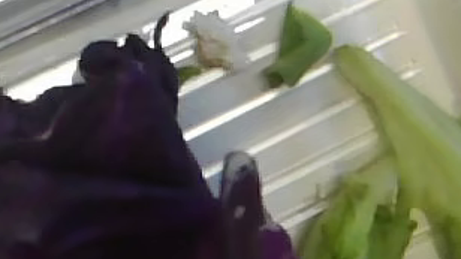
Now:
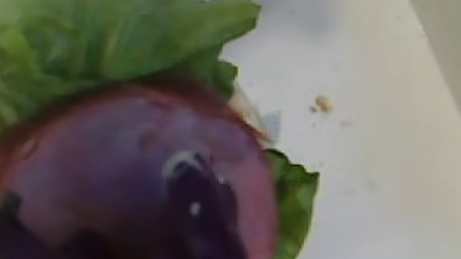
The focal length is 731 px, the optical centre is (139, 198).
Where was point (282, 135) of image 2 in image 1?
out of view
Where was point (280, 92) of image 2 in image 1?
out of view
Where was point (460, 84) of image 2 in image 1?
out of view
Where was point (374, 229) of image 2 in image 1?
out of view
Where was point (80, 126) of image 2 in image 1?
out of view
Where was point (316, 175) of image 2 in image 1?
out of view
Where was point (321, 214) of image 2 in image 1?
out of view
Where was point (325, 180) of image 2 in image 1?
out of view
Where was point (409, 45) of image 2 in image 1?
out of view
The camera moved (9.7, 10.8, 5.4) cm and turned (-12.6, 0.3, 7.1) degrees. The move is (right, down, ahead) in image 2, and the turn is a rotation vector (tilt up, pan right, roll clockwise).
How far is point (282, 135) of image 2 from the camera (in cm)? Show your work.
Match in image 1: out of view, so can't triangulate
Depth ≈ 20.0 cm
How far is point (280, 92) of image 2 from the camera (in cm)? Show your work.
Match in image 1: out of view, so can't triangulate
Depth ≈ 19.6 cm
